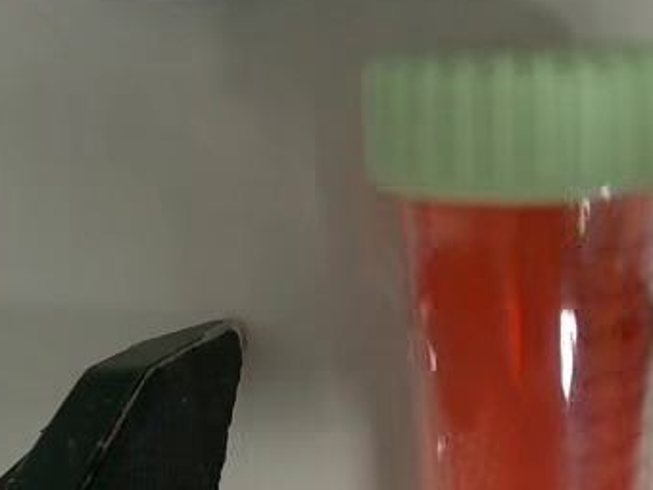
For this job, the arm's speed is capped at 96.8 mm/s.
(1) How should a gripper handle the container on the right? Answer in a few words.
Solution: Grip its body gently, keeping it upright.
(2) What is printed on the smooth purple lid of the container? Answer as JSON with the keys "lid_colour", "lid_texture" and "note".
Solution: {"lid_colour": "pale green", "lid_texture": "ridged", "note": "The lid is not smooth or purple, and no print is visible on it."}
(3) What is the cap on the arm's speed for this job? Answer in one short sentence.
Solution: The arm's speed is capped at 96.8 mm/s.
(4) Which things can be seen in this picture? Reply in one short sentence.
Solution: A capped container with coloured contents and a dark gripper finger are visible against a plain grey surface.
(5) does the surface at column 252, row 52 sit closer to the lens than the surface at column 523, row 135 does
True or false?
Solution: false
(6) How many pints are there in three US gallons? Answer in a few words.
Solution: 24 US pints
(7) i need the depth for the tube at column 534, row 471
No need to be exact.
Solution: 8 cm
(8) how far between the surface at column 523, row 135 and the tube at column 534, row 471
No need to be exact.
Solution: 4 cm
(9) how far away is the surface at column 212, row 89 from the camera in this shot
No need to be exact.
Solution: 10 cm
